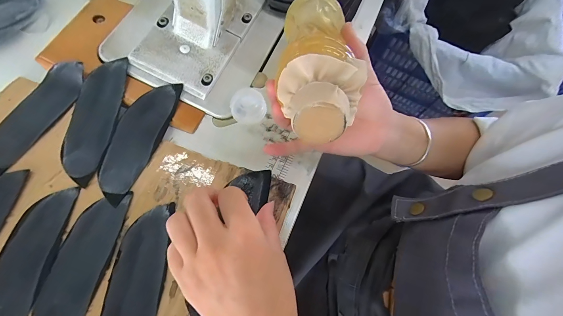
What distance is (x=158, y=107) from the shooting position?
31.0 cm

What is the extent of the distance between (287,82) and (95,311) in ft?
0.862

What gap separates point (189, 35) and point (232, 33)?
0.055 metres

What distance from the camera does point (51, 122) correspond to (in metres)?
0.289

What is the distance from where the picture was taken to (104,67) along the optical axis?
307mm

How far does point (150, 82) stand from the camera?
31.4 cm

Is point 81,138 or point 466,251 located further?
point 81,138

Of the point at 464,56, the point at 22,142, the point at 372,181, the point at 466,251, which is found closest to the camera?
the point at 466,251

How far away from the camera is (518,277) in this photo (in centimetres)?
18.9

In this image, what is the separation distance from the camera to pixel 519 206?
208 mm

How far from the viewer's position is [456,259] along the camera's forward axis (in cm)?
21.3

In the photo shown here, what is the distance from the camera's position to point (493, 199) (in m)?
0.227

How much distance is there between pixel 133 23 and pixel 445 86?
26.61 inches

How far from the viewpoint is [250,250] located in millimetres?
174

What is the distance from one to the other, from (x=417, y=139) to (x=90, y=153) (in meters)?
0.356

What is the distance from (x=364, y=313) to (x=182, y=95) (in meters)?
0.348

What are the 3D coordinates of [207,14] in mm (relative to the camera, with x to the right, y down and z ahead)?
(-83, -160, 293)

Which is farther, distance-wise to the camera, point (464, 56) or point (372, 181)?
point (464, 56)

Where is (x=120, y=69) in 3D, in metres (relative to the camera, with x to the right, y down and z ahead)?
(-0.188, -0.104, 0.308)

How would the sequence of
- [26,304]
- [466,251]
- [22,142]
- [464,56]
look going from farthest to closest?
[464,56] → [22,142] → [26,304] → [466,251]

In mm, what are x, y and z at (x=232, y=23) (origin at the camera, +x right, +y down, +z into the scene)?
(-65, -178, 348)

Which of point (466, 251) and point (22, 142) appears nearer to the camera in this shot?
point (466, 251)

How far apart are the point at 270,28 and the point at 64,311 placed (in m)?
0.393
